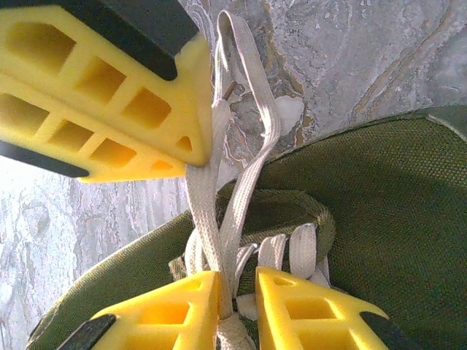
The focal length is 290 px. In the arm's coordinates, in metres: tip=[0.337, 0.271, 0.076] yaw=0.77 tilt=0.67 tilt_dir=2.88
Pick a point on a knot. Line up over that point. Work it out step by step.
Knot: at (232, 335)
Going straight down, the gripper lands at: (237, 283)
Error right in the picture ≈ -0.001 m
Error up in the picture ≈ -0.016 m
Picture right, in the arm's axes = (cos(yaw), sin(yaw)) = (cos(0.77), sin(0.77)) = (0.718, 0.696)
Picture up, in the arm's axes = (-sin(yaw), cos(yaw)) = (-0.696, 0.718)
Move = error right × picture right + error up × picture up = -0.001 × (0.718, 0.696) + (-0.016) × (-0.696, 0.718) = (0.010, -0.012) m
Goal = tip + move = (0.337, 0.271) + (0.010, -0.012) = (0.347, 0.259) m
Distance to move = √(0.010² + (-0.012)²) = 0.016 m
Lined up to begin with (within 0.02 m)? 0.016 < 0.02, so yes
